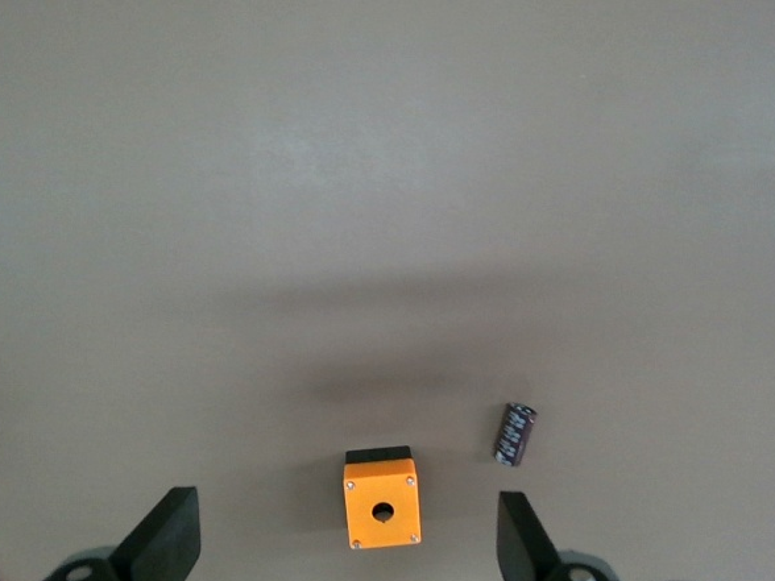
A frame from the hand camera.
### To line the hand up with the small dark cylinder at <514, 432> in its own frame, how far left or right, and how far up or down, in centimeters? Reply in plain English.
To center the small dark cylinder at <514, 432> on the tool axis, the gripper moves 14.8 cm to the right and 10.3 cm down.

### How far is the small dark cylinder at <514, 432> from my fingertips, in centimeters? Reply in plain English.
Distance from the claw tips to the small dark cylinder at <514, 432> is estimated at 40.3 cm.

